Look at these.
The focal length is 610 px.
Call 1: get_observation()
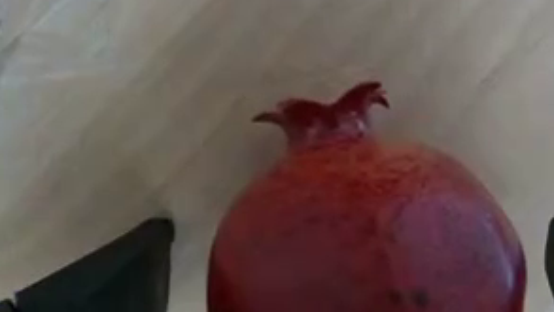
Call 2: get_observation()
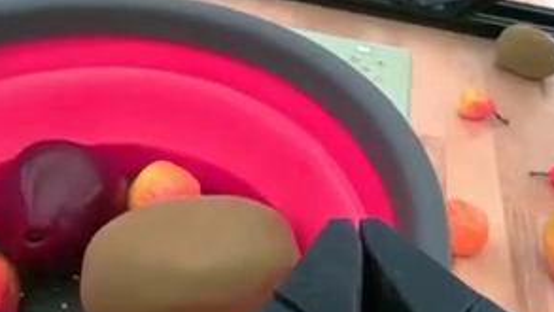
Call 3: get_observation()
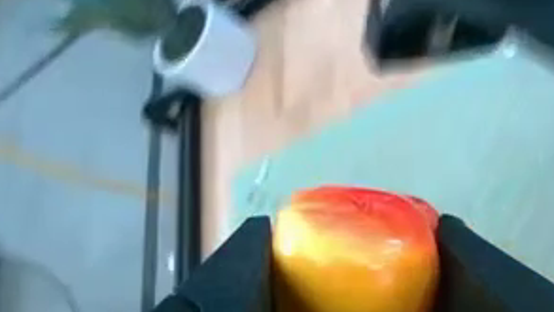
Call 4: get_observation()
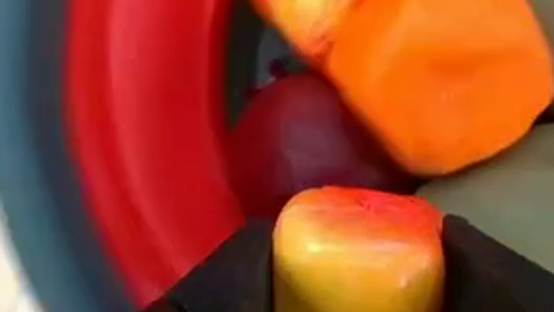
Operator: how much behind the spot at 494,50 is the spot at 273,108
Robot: 3.1 centimetres
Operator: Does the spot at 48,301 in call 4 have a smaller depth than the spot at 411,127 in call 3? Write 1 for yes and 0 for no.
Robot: 1
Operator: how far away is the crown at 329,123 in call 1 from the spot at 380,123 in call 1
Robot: 1.8 centimetres
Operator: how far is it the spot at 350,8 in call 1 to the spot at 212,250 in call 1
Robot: 4.5 centimetres
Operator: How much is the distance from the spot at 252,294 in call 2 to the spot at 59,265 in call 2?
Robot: 7.2 centimetres
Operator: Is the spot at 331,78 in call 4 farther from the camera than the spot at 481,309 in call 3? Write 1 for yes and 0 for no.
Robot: 1
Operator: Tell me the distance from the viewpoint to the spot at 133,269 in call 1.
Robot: 9.0 centimetres
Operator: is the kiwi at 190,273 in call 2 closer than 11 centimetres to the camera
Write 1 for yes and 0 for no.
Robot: 0
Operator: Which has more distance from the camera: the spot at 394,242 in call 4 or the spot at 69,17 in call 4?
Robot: the spot at 69,17 in call 4
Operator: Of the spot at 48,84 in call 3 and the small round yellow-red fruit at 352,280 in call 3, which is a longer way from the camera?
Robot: the spot at 48,84 in call 3
